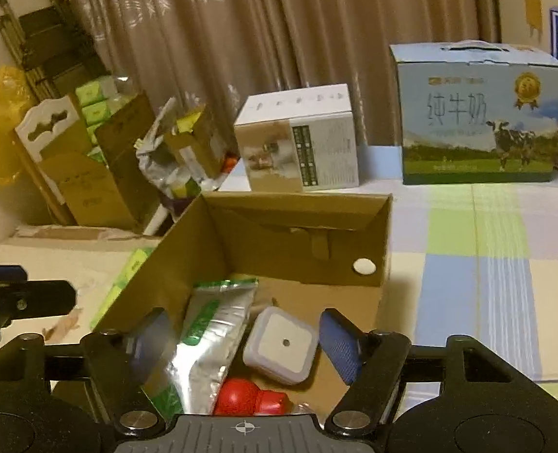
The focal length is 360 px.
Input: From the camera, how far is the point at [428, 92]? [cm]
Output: 44.6 cm.
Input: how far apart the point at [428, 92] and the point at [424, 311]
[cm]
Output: 29.2 cm.
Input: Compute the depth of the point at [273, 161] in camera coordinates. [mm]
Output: 557 mm.
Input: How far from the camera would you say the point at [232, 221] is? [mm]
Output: 410 mm.
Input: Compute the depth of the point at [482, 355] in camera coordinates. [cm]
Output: 7.8 cm.
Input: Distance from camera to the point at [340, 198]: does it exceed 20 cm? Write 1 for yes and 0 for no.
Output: 1
